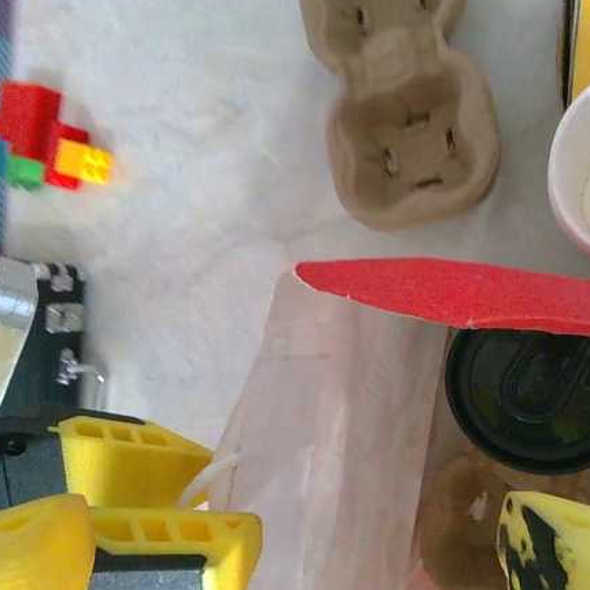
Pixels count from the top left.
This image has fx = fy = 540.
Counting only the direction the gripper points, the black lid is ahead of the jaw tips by 137 mm.
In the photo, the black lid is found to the right of the gripper.
